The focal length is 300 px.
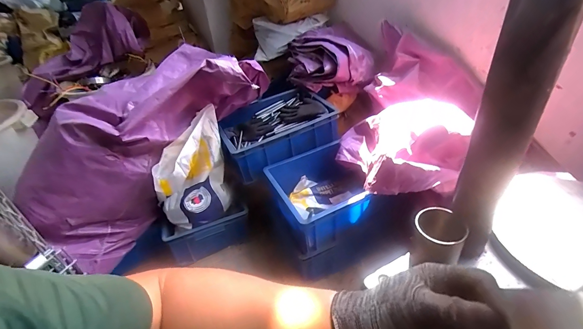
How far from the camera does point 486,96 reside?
1.205 feet

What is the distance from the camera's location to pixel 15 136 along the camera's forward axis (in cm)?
111.5

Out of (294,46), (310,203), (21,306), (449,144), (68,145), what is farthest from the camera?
(294,46)

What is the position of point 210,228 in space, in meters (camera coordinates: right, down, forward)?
(-0.272, 0.217, 1.021)

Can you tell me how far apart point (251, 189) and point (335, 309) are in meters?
0.775

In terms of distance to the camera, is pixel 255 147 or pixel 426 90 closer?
pixel 255 147

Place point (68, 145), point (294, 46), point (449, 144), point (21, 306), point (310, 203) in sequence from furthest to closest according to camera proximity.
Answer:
1. point (294, 46)
2. point (310, 203)
3. point (68, 145)
4. point (449, 144)
5. point (21, 306)

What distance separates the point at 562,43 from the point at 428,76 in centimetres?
81.1

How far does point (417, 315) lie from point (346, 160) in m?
0.723

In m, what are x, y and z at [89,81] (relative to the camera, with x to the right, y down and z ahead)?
(-0.845, -0.348, 1.271)

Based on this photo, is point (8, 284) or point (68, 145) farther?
point (68, 145)

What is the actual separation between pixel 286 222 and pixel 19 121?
1.037 m

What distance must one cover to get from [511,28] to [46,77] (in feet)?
5.683

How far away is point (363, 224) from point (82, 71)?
57.81 inches

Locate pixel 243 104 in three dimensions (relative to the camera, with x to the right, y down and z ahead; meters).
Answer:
(-0.174, -0.218, 1.098)

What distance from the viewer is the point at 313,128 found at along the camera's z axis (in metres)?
1.018

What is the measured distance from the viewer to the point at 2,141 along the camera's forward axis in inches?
43.08

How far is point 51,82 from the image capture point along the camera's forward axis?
1355mm

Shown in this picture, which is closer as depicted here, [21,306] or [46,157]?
[21,306]

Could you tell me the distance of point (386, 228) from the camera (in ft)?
2.903

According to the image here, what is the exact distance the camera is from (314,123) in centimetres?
101.6

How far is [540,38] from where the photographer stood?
304mm

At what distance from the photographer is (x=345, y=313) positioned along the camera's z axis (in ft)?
0.925
